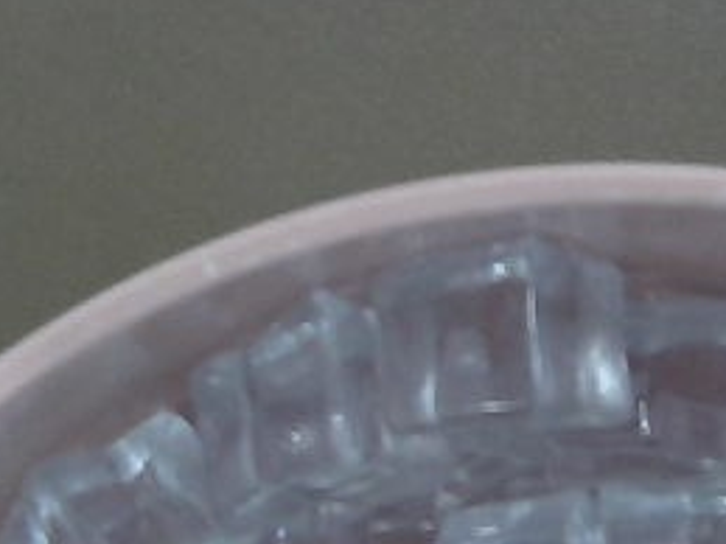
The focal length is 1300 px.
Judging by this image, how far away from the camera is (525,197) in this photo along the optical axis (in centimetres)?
12.0

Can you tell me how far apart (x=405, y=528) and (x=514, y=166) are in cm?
7.3

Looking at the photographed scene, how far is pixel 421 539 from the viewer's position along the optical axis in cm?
16.6

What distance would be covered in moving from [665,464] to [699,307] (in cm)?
2.0

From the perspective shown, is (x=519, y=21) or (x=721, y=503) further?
(x=519, y=21)

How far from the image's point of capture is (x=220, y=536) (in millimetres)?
163

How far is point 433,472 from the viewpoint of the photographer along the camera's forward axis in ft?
0.53

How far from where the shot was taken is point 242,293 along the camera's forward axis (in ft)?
0.43

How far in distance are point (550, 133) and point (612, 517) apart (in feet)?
0.25

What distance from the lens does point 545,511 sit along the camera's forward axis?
162 millimetres

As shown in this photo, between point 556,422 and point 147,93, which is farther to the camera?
point 147,93

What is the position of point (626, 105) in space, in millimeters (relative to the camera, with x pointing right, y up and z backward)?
(44, 28, -214)

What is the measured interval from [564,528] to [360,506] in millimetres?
25

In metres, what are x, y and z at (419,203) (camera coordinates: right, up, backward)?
(0.005, 0.006, -0.119)

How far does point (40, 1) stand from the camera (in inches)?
8.52

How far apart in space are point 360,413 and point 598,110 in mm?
81

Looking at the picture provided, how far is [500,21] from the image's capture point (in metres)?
0.21

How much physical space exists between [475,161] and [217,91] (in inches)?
1.76

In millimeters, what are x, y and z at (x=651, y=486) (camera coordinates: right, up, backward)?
(35, -26, -161)

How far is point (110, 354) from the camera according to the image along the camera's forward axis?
131 millimetres
